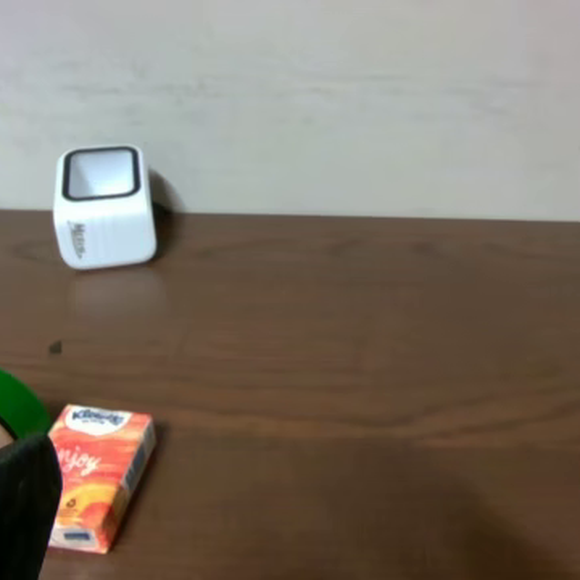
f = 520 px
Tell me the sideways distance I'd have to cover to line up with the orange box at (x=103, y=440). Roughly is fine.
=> Roughly 0.11 meters to the left for the orange box at (x=103, y=440).
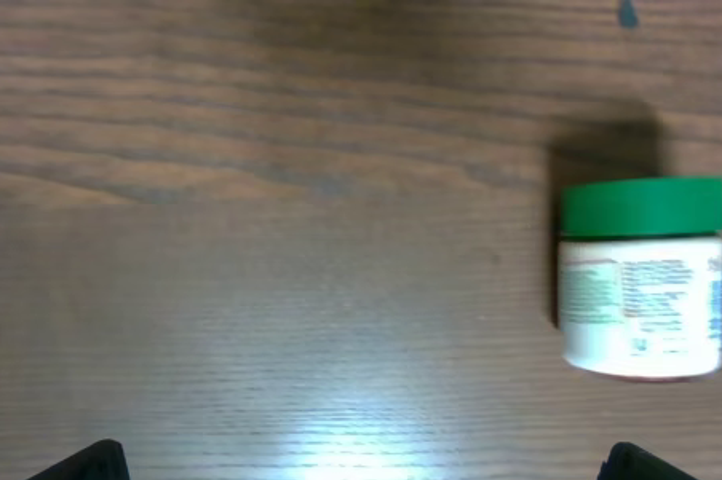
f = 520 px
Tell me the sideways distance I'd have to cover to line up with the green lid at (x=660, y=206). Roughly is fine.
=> Roughly 0.12 meters to the right for the green lid at (x=660, y=206).
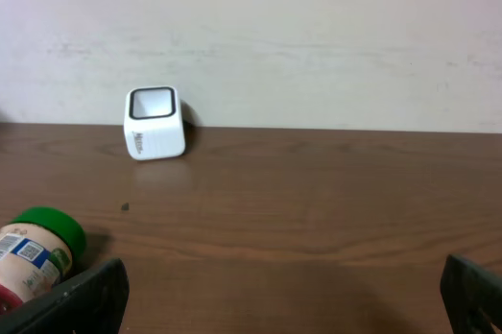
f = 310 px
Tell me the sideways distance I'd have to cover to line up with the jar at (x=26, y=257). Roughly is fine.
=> Roughly 0.20 meters to the left for the jar at (x=26, y=257).
